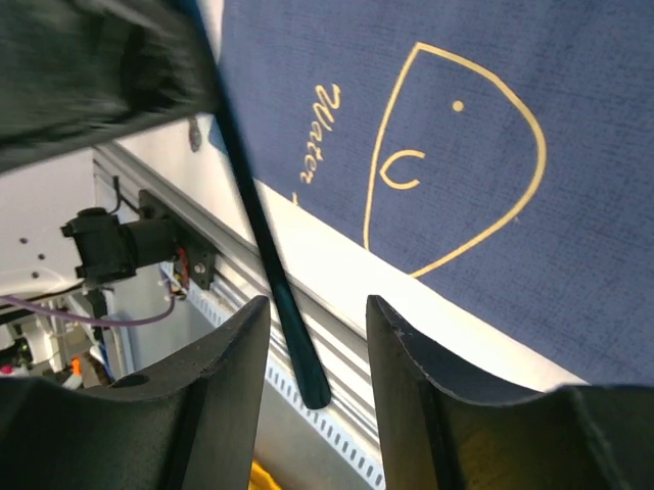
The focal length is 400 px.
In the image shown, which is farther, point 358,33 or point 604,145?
point 358,33

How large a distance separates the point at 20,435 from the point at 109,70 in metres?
0.04

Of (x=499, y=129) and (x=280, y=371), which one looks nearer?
(x=499, y=129)

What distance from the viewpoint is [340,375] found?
0.39 m

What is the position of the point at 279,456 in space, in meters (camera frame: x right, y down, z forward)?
(-0.060, 0.264, 0.504)

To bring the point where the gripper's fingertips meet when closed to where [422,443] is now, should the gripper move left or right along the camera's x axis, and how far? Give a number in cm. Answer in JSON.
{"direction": "right", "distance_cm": 2.0}

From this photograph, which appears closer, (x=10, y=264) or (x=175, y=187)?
(x=10, y=264)

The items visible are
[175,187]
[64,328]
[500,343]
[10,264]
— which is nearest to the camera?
[500,343]

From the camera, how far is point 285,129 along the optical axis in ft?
1.17

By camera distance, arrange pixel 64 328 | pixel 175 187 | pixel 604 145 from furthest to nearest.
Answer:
pixel 64 328 → pixel 175 187 → pixel 604 145

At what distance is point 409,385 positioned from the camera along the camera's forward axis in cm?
7.8

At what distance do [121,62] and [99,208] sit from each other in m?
0.51

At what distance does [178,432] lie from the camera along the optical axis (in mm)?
55

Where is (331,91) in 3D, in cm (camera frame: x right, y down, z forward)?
(0.4, -12.2, 31.1)

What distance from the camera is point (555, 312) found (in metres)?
0.23

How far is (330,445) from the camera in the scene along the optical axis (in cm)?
42.4

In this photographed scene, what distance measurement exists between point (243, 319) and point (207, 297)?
442 mm

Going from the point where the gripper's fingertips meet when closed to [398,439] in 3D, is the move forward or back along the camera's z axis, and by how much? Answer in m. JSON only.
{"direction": "back", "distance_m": 0.060}

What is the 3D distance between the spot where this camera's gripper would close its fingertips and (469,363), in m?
0.07

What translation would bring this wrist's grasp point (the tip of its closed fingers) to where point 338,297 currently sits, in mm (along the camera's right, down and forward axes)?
(14, 25, 216)

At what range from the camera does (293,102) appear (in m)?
0.34

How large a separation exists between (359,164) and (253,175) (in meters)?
0.14

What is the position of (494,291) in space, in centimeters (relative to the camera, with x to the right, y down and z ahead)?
(10.8, 2.8, 25.7)

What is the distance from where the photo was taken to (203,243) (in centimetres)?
49.8

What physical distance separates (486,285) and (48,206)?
0.77 m

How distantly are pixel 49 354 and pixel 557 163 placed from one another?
1.47m

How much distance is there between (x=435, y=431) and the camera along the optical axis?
61 millimetres
